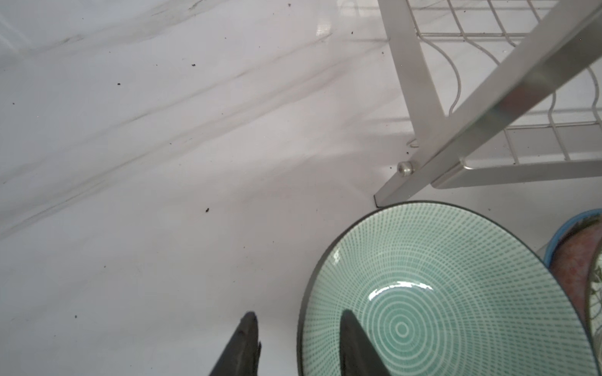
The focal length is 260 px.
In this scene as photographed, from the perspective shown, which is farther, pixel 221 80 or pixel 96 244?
pixel 221 80

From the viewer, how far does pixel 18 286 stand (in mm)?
164

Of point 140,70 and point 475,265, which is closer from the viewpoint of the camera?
point 475,265

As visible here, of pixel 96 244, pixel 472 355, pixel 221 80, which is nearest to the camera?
pixel 472 355

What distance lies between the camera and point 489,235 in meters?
0.138

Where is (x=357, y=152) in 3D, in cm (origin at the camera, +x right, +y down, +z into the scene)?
(4.6, -2.8, 21.0)

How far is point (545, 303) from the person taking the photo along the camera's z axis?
125mm

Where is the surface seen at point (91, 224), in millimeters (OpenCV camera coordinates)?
(-145, 23, 179)

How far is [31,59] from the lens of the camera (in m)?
0.216

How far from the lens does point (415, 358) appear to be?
0.154 meters

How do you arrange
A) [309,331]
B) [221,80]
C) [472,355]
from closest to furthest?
[309,331] → [472,355] → [221,80]

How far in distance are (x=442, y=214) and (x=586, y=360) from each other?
76mm

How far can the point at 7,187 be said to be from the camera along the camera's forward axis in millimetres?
182

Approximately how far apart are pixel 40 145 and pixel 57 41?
0.320ft

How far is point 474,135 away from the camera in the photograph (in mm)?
108

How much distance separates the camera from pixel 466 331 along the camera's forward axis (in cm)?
14.7

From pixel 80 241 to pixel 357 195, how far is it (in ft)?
0.645

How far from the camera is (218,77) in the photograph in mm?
224

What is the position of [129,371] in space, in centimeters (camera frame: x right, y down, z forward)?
(-10.2, 10.2, 15.5)

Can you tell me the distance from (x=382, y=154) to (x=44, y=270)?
0.249 meters

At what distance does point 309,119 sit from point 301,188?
58 mm

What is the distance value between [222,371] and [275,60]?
0.744 feet

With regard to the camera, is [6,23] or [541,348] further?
[6,23]
